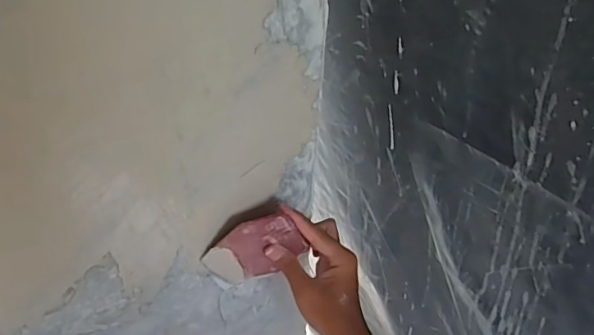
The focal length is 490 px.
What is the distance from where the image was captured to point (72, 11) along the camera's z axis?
0.956 feet

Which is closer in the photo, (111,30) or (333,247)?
(111,30)

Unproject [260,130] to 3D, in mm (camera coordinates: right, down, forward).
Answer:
(-32, -32, 436)

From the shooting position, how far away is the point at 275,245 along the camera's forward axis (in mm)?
481

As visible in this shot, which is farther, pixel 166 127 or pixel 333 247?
pixel 333 247

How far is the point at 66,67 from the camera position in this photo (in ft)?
1.012

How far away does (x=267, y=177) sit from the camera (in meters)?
0.470

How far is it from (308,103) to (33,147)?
0.233m

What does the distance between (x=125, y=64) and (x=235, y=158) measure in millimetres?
133

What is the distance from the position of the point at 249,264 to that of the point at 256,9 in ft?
0.817

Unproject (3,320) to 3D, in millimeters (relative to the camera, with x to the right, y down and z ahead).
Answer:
(-219, 114, 368)

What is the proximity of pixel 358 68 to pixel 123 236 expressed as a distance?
300 mm

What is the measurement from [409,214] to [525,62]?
28.6 centimetres

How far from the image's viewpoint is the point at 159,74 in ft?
1.144

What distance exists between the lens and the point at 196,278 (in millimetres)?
479

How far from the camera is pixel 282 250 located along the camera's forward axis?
48.6 cm

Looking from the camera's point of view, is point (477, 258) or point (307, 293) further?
point (477, 258)

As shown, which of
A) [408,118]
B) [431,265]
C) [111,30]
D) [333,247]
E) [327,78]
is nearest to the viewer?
[111,30]

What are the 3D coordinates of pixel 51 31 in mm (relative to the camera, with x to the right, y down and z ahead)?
(-145, -80, 291)

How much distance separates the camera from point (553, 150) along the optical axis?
405 mm

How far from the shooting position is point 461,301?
0.648 metres

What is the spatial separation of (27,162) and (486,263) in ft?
1.543

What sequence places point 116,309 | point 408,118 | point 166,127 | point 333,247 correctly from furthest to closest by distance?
point 408,118
point 333,247
point 116,309
point 166,127
